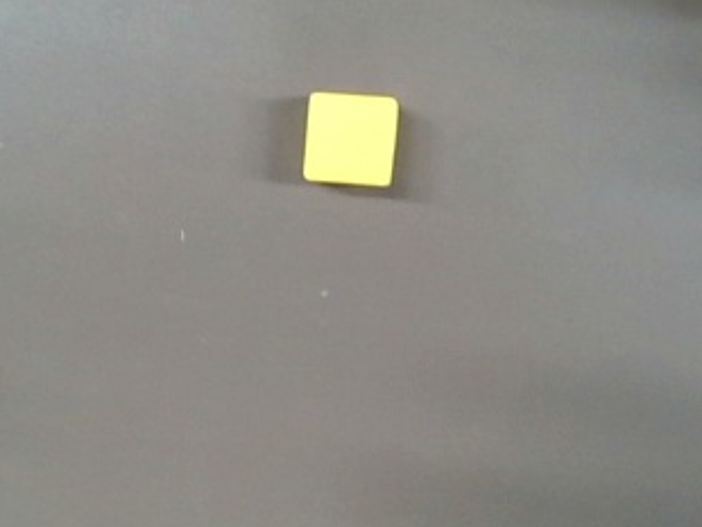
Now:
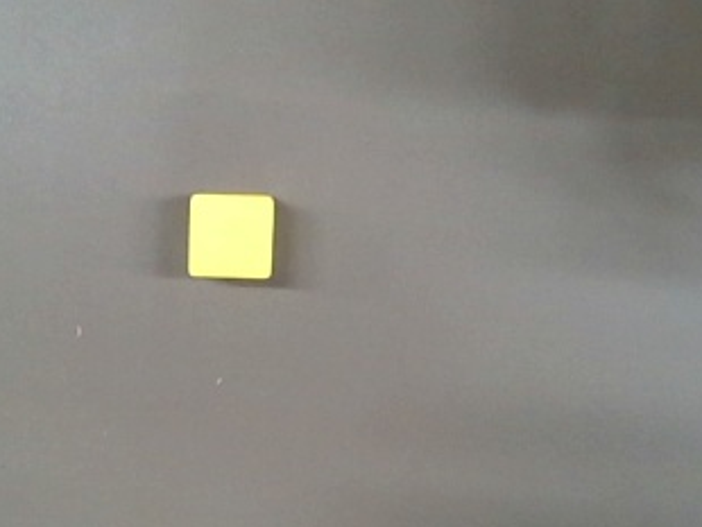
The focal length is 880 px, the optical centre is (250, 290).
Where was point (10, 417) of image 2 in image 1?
[110, 320]
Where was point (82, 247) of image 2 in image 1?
[191, 147]
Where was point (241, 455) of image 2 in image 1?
[345, 369]
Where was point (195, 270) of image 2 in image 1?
[311, 173]
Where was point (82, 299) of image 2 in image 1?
[189, 202]
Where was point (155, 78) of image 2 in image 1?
out of view
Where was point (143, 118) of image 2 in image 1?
[261, 13]
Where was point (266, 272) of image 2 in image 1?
[384, 179]
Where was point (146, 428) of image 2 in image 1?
[248, 337]
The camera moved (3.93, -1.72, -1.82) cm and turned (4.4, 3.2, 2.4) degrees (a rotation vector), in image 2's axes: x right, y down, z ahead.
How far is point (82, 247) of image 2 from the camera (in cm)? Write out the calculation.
Same point in image 1: (191, 147)
Lens distortion: small
Without the rotation = (191, 147) rotated by (-4.4, -3.2, -2.4) degrees = (138, 219)
Shift in x = 138 − 82 = 56 px
Pixels from centre = 138 − 250 = -112 px
Depth = (focal length × move right − pixels from centre × move ahead) / shift = (880 × 3.93 − (-112) × (-1.82)) / 56 = (3458.4 − 203.84) / 56 = 3254.56 / 56 = 58.1 cm
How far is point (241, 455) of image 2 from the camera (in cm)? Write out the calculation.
Same point in image 1: (345, 369)
Lens distortion: small
Without the rotation = (345, 369) rotated by (-4.4, -3.2, -2.4) degrees = (301, 434)
Shift in x = 301 − 241 = 60 px
Pixels from centre = 301 − 250 = 51 px
Depth = (focal length × move right − pixels from centre × move ahead) / shift = (880 × 3.93 − 51 × (-1.82)) / 60 = (3458.4 − (-92.82)) / 60 = 3551.22 / 60 = 59.2 cm
